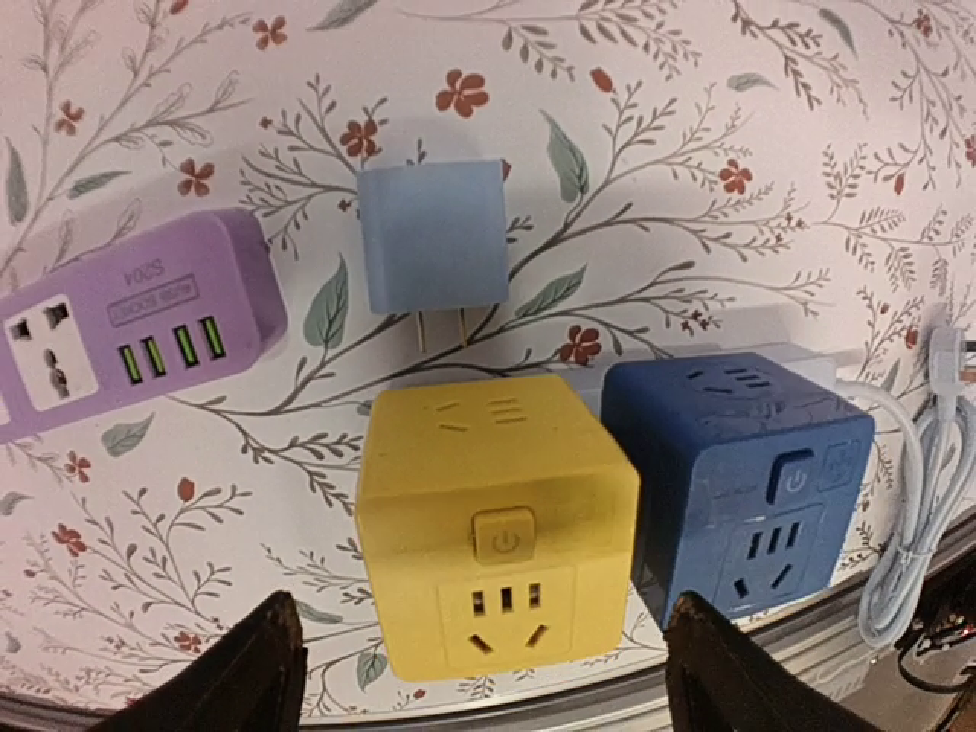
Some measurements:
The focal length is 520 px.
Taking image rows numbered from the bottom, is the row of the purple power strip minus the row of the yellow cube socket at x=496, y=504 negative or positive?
positive
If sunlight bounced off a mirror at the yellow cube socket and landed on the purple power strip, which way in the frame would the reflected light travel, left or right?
left
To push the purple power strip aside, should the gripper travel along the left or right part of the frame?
left
